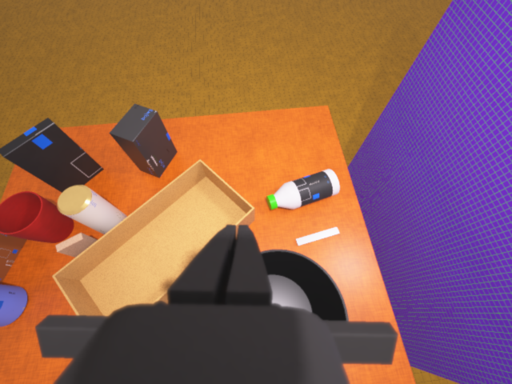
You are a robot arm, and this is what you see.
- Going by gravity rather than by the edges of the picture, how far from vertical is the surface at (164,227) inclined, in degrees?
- 90°.
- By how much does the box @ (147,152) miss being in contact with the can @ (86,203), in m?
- 0.10m.
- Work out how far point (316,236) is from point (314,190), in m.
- 0.09m.
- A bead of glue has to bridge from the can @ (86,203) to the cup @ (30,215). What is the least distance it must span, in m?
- 0.05m.
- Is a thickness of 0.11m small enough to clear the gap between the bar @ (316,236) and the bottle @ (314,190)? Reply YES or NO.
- NO.
